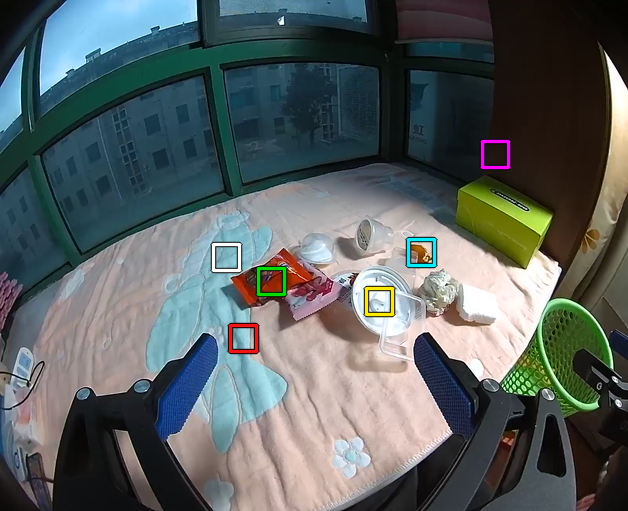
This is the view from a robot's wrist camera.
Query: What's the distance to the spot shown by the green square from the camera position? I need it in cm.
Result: 34.1 cm
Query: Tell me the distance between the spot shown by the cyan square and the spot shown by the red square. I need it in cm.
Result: 31.0 cm
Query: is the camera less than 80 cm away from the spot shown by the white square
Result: yes
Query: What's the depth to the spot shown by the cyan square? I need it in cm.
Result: 37.8 cm
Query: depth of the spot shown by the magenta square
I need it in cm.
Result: 41.6 cm
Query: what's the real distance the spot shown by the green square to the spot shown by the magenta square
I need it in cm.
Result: 58.9 cm
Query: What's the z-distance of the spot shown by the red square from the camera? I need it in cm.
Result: 30.7 cm
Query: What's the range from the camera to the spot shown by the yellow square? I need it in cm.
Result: 30.6 cm
